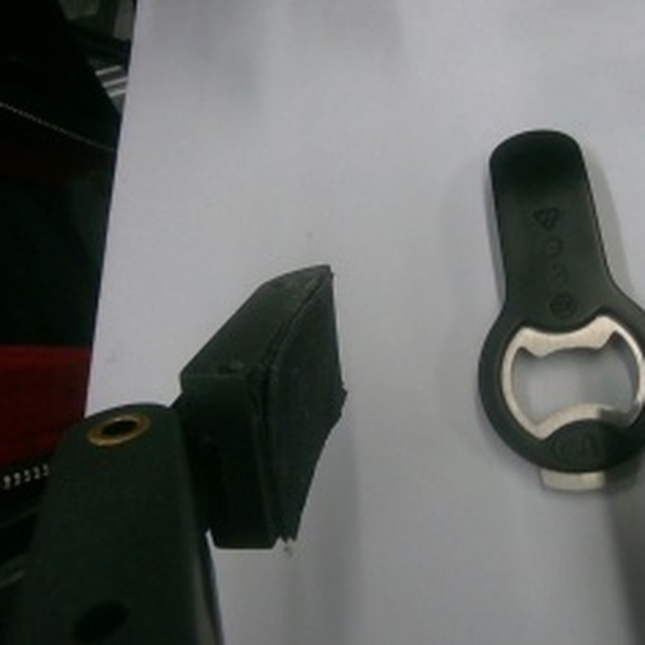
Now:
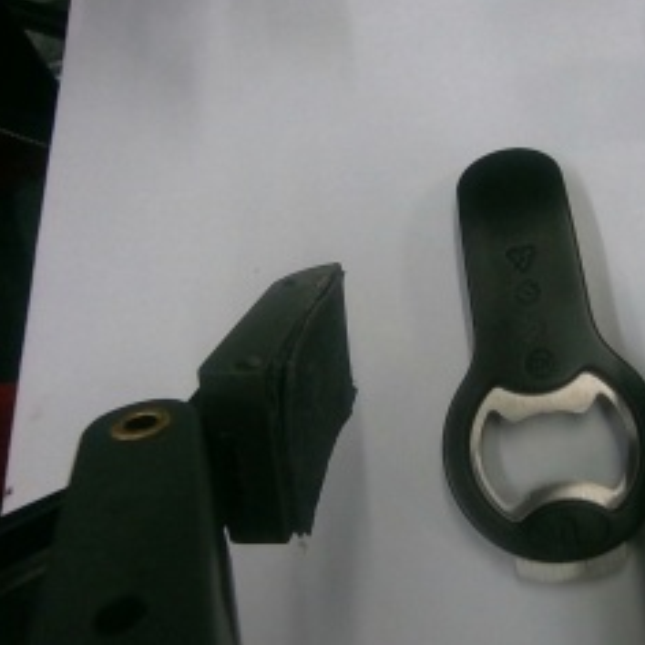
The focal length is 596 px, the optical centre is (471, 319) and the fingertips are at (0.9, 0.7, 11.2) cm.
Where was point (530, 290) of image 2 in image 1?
[554, 245]
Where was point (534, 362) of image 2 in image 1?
[557, 305]
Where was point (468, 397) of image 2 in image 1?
[500, 335]
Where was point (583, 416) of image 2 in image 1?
[600, 351]
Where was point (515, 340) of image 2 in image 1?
[541, 287]
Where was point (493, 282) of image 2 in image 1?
[521, 239]
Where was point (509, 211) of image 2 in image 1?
[535, 181]
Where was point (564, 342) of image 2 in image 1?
[583, 289]
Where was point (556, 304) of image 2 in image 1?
[576, 257]
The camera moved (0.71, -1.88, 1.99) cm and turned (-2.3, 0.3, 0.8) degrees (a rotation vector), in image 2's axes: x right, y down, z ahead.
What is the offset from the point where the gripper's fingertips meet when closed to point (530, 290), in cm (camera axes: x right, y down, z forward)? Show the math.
Match in image 1: (554, 245)
Lens distortion: small
Without the rotation = (554, 245) rotated by (2.3, -0.3, -0.8) degrees = (550, 219)
Parallax in y = 219 - 290 = -71 px
Pixels from centre = 219 - 319 = -100 px
Depth = (focal length * move down - pixels from centre * move ahead) / parallax = (596 * (-1.88) - (-100) * 1.99) / (-71) = (-1120.48 - (-199)) / (-71) = -921.48 / (-71) = 13.0 cm
Right of the camera = (x - centre x) * depth / focal length = (530 - 471) * 13.0 / 596 = 1.3 cm
Down from the camera = (y - centre y) * depth / focal length = (290 - 319) * 13.0 / 596 = -0.6 cm
Offset = (right, down, depth) - fingertips = (1.3, -0.6, 13.0) - (0.9, 0.7, 11.2) = (0.4, -1.3, 1.8) cm
Between the fingers? no
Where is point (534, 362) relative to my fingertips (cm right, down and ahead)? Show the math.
Match in image 1: (557, 305)
Lens distortion: small
Without the rotation = (557, 305) rotated by (2.3, -0.3, -0.8) degrees = (554, 280)
Parallax in y = 280 - 362 = -82 px
Pixels from centre = 280 - 319 = -39 px
Depth = (focal length * move down - pixels from centre * move ahead) / parallax = (596 * (-1.88) - (-39) * 1.99) / (-82) = (-1120.48 - (-77.61)) / (-82) = -1042.87 / (-82) = 12.7 cm
Right of the camera = (x - centre x) * depth / focal length = (534 - 471) * 12.7 / 596 = 1.3 cm
Down from the camera = (y - centre y) * depth / focal length = (362 - 319) * 12.7 / 596 = 0.9 cm
Offset = (right, down, depth) - fingertips = (1.3, 0.9, 12.7) - (0.9, 0.7, 11.2) = (0.4, 0.2, 1.5) cm
Between the fingers? maybe
